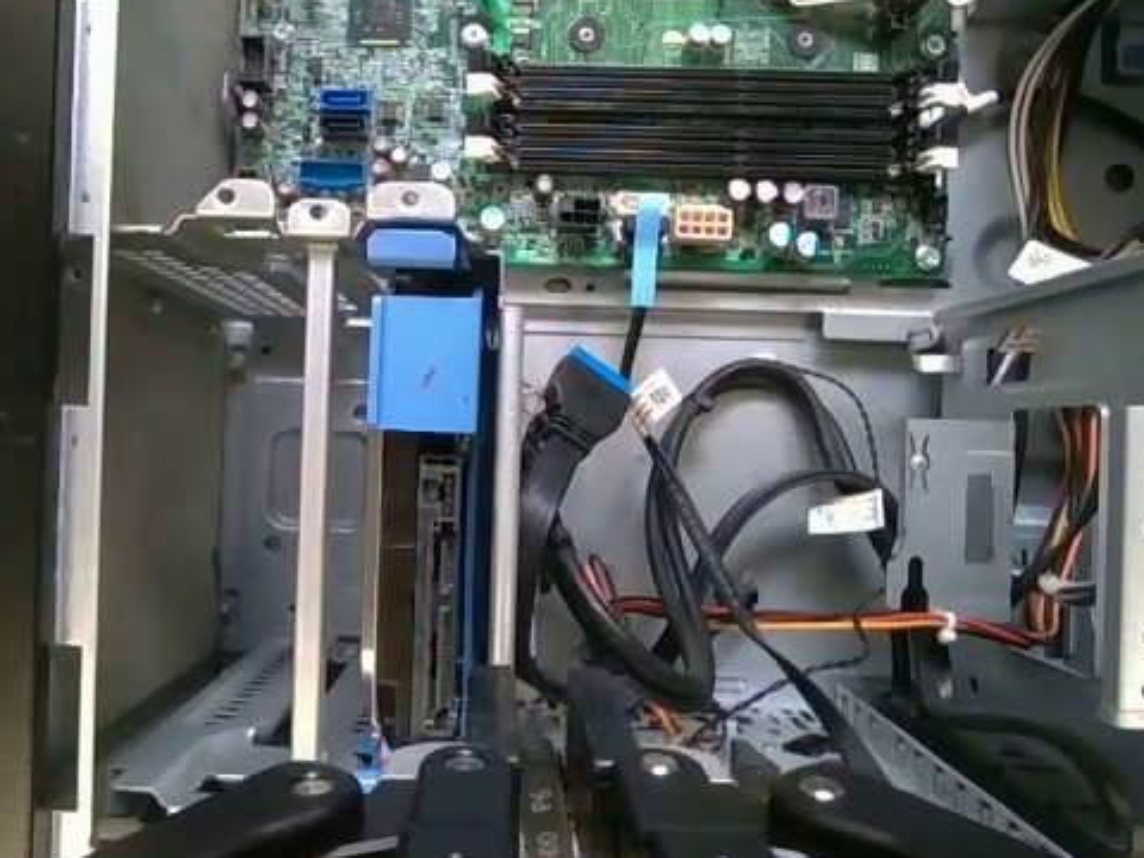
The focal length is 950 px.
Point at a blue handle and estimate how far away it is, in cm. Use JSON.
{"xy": [427, 361], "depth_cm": 18.5}
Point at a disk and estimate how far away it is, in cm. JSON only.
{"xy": [427, 577], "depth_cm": 19.0}
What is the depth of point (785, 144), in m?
0.32
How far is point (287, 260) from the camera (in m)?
0.22
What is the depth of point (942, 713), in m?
0.27
